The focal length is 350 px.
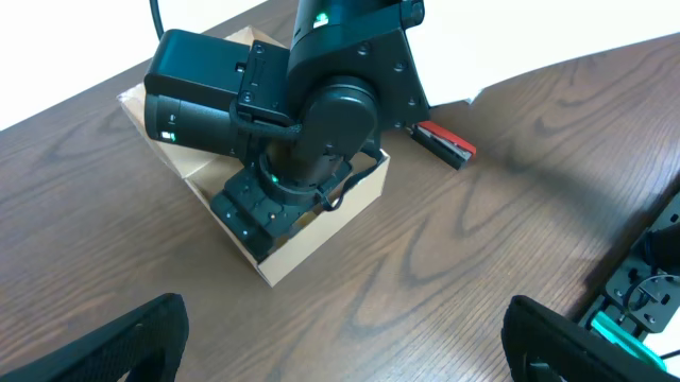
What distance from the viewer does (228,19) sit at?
0.656 m

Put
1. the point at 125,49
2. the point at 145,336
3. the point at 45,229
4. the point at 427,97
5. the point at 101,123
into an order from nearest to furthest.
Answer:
the point at 145,336 → the point at 427,97 → the point at 45,229 → the point at 101,123 → the point at 125,49

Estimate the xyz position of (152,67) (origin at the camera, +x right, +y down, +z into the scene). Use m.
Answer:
(-0.099, -0.065, 0.178)

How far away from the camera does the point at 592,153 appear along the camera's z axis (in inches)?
20.69

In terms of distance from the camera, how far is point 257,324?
1.330 ft

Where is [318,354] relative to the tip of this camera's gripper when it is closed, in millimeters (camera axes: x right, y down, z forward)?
(-27, 153, 296)

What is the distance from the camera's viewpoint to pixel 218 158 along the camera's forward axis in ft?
1.326

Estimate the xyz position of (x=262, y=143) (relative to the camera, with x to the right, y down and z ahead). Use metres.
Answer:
(-0.059, -0.035, 0.255)

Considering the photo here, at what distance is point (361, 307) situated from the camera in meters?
0.416

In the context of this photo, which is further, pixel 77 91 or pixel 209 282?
pixel 77 91

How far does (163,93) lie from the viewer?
18.6 centimetres

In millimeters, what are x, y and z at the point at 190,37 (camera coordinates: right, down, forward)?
(-85, -86, 191)

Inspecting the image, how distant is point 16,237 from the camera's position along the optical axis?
0.450m

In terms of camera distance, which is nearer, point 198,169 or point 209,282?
point 198,169

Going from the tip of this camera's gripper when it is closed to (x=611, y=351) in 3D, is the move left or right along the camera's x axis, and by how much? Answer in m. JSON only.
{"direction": "right", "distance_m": 0.051}

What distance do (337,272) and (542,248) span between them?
27.3 centimetres

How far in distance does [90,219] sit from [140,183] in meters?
0.077

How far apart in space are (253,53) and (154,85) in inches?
2.21

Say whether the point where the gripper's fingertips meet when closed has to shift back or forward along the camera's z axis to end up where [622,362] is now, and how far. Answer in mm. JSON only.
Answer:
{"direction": "back", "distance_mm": 36}

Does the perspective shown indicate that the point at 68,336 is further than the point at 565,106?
No

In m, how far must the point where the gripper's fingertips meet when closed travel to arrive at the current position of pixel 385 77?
0.107

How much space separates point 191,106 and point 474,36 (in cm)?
14.9

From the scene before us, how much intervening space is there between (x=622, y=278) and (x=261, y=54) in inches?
18.74

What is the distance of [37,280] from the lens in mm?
425

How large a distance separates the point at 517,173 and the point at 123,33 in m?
0.655

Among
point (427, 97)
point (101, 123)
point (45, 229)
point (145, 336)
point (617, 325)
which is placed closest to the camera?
point (145, 336)

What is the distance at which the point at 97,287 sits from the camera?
0.422 meters
